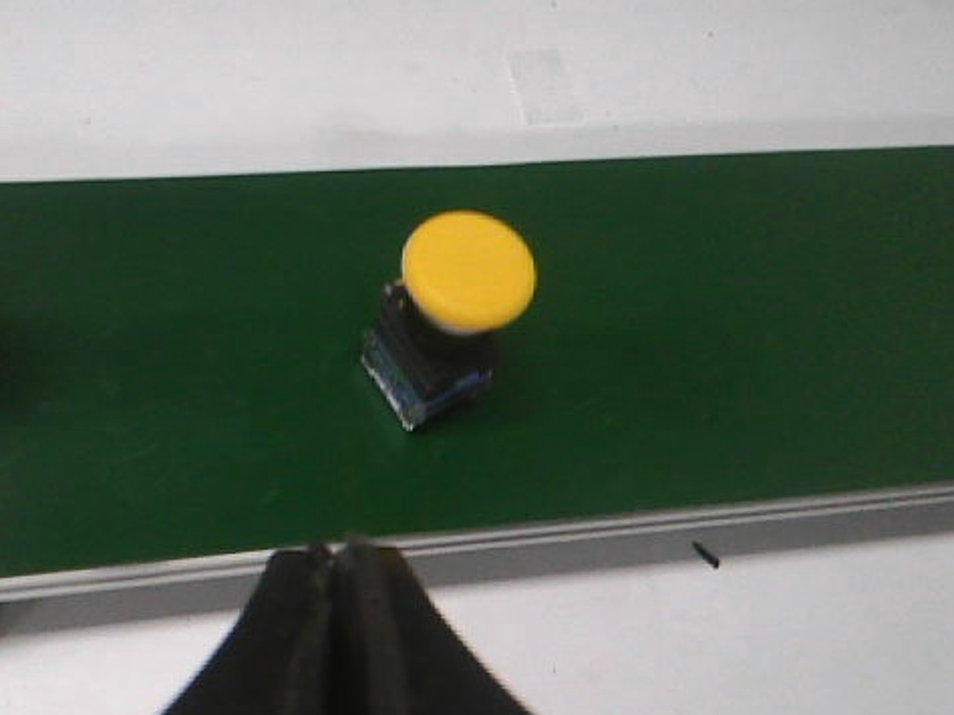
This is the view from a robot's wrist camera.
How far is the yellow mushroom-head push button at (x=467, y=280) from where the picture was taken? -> ~26.4 centimetres
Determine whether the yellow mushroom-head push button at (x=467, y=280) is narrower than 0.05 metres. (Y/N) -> Y
